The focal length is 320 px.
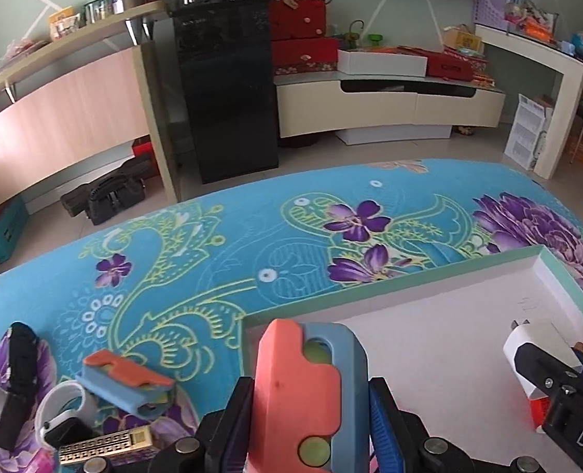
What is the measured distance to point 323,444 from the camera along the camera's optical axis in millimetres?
86

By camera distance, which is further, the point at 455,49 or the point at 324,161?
the point at 455,49

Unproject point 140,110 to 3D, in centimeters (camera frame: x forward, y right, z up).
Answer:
(113.5, -60.8, 54.2)

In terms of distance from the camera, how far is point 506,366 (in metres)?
0.183

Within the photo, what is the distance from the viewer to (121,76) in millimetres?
1009

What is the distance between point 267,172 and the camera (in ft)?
4.246

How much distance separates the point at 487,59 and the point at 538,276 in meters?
2.020

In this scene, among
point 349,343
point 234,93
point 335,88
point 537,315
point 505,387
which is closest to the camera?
point 349,343

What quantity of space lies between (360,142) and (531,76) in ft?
5.411

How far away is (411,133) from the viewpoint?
4.904 ft

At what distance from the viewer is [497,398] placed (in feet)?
0.544

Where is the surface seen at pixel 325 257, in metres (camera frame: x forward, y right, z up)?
(0.279, 0.030, -0.018)

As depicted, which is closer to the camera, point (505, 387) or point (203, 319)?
point (505, 387)

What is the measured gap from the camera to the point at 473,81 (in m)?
1.425

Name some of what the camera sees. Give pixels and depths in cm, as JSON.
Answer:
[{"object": "orange-and-blue block", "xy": [305, 416], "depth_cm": 9.3}, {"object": "floral tabletop", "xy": [209, 258], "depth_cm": 28.5}]

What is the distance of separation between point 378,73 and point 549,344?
4.568ft

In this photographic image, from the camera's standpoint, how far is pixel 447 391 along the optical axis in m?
0.176

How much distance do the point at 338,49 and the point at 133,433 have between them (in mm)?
1498
